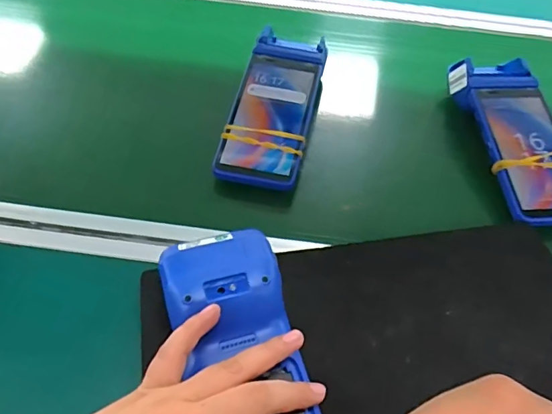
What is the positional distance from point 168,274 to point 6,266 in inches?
6.00

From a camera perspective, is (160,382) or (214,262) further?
(214,262)

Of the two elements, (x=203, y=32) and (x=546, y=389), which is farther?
(x=203, y=32)

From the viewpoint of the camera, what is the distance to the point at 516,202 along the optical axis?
0.451 metres

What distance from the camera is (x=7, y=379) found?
36.3 centimetres

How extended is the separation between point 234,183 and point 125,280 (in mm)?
138

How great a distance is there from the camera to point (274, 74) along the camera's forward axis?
1.745 feet

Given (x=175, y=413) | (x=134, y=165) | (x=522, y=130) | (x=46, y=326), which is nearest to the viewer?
(x=175, y=413)

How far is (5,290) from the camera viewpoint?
1.280 feet

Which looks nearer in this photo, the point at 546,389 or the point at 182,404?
the point at 182,404

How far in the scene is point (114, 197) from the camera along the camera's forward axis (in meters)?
1.702

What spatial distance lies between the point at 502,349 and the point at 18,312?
374 millimetres

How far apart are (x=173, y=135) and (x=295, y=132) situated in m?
1.384

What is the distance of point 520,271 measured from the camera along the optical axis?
0.415 m

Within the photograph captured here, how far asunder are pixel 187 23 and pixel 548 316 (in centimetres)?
159.3

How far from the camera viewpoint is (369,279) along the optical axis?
398 mm

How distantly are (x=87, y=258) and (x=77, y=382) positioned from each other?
0.100 meters

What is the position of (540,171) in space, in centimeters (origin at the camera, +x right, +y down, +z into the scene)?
(25.7, -3.4, 46.7)

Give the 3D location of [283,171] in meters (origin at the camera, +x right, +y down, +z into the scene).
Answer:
(0.007, -0.035, 0.470)

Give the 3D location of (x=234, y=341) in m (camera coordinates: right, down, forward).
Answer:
(-0.028, 0.093, 0.336)

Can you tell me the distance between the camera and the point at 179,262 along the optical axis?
34.7 cm

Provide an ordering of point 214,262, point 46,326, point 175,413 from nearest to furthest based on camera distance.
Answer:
point 175,413 < point 214,262 < point 46,326

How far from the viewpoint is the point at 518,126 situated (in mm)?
497
